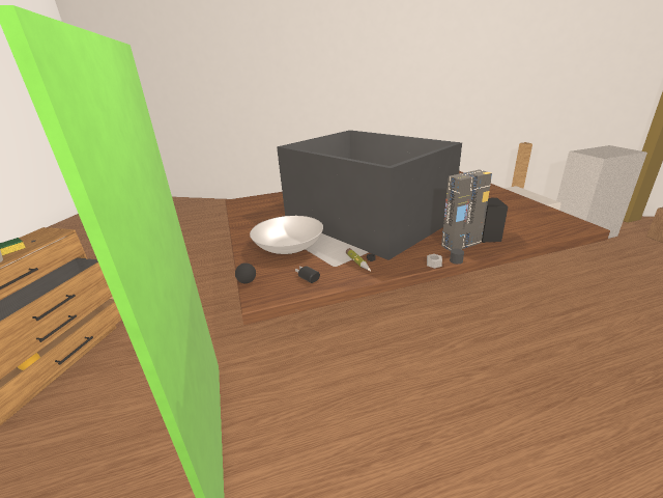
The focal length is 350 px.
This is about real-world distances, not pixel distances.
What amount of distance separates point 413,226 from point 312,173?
11.63 inches

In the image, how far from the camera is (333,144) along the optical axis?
44.48 inches

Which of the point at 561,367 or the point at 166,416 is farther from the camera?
the point at 561,367

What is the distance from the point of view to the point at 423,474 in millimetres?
1154

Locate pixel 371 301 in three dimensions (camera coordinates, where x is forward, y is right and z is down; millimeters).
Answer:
(1999, 225, 295)

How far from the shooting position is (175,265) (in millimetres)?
1068

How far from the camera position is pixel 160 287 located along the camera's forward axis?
827 mm

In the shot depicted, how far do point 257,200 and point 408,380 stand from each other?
962 mm

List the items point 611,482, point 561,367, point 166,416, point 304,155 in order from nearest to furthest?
point 166,416 → point 304,155 → point 611,482 → point 561,367

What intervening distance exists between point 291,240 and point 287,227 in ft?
0.168

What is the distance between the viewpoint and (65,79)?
0.514 m

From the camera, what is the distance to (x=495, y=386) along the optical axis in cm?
144.3

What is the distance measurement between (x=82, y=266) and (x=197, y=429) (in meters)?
1.225

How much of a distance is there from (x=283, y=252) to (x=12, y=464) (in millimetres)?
1329

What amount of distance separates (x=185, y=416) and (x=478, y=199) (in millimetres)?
851

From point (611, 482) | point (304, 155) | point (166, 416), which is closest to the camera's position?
point (166, 416)

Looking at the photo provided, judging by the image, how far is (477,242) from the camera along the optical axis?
88.2 cm

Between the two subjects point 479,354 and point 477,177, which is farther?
point 479,354

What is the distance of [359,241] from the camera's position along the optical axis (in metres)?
0.889

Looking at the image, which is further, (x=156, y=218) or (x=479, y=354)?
(x=479, y=354)

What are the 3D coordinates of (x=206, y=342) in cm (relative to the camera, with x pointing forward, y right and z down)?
(139.3, -49.0, 36.8)

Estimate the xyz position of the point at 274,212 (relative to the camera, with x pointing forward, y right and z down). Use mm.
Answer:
(1158, -188, -120)

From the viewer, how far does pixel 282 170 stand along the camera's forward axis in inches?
40.22
